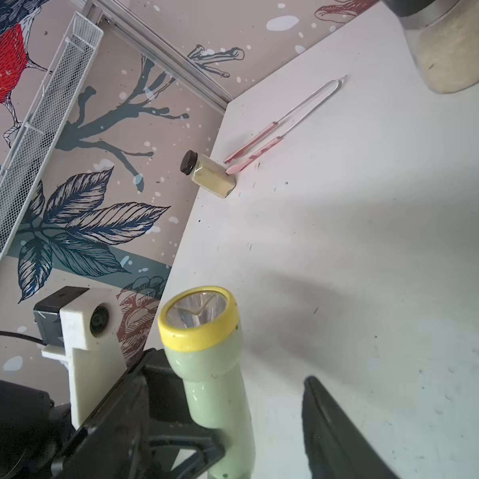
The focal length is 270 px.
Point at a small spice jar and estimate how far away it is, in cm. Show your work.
Pixel: (199, 167)
Opposite edges: (183, 158), (233, 189)
Apparent size = √((233 − 183)² + (189 − 158)²) = 59 px
Physical size ≈ 11.1 cm
Depth = focal length × physical size / apparent size = 270 × 11.1 / 59 = 50.8 cm
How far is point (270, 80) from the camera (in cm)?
57.1
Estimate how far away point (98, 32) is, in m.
0.513
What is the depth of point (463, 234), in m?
0.216
